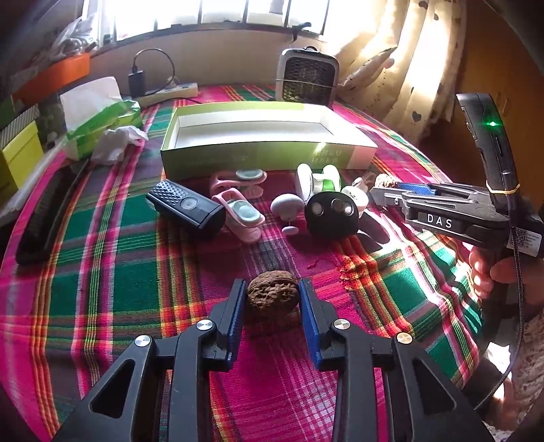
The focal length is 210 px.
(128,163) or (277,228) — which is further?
(128,163)

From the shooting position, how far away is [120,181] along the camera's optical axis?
0.182 meters

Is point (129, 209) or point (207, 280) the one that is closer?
point (207, 280)

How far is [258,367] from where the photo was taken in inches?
3.84

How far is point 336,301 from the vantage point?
0.421ft

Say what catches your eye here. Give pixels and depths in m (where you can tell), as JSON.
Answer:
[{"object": "black bar", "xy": [44, 214]}, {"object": "brown walnut", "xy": [272, 294], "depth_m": 0.106}, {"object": "tissue pack", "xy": [101, 119]}, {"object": "small heater", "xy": [307, 77], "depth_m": 0.305}, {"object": "power strip", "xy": [169, 93], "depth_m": 0.364}, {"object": "black light", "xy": [185, 208], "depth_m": 0.136}]

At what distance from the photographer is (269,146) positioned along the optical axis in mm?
184

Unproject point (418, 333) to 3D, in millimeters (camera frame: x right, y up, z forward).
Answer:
(107, -74, 111)

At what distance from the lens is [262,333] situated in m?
0.110

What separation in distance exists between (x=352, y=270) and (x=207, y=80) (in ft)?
2.190

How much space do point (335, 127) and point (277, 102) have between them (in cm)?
9.7

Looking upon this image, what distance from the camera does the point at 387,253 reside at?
15.8cm

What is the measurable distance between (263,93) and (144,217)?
0.460m

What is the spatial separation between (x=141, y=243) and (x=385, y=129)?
524 millimetres

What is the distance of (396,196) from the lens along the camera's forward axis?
0.163 metres

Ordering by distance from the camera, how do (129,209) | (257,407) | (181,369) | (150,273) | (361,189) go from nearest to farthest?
(181,369) < (257,407) < (150,273) < (129,209) < (361,189)

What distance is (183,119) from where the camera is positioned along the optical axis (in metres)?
0.257

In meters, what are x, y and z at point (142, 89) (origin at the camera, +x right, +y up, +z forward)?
(-0.305, 0.338, 0.342)
